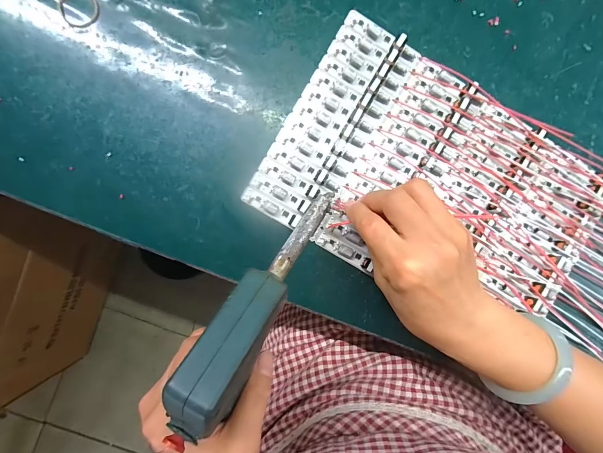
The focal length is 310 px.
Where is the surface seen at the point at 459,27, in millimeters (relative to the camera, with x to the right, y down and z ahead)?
(143, -179, 286)

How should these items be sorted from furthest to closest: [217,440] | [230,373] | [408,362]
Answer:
[408,362] → [217,440] → [230,373]

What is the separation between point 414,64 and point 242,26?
0.510 feet

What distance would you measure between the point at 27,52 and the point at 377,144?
0.31 metres

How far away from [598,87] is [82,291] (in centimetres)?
106.9

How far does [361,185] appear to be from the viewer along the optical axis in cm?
28.2

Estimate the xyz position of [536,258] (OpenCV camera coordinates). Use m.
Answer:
(0.213, 0.029, 0.277)

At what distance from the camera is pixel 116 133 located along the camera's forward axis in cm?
27.2

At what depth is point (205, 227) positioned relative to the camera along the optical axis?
277mm

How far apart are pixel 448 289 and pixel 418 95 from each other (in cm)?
18.0

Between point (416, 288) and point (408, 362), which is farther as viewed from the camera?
point (408, 362)

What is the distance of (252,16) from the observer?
27.8 cm

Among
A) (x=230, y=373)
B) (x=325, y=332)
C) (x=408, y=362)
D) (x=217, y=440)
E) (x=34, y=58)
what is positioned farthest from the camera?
(x=325, y=332)

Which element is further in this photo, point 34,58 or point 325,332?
point 325,332

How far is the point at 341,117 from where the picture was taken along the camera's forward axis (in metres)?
0.28

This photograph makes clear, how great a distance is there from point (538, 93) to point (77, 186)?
0.42 m

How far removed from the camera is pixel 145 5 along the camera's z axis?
0.27 metres

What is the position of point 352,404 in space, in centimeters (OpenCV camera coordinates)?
(5.4, 18.7, 31.9)

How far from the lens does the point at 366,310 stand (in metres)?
0.28

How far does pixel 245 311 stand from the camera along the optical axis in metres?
0.17

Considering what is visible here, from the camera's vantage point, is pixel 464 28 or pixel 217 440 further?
pixel 464 28

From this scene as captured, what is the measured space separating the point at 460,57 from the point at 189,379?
33.1cm

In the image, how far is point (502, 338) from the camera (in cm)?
21.3
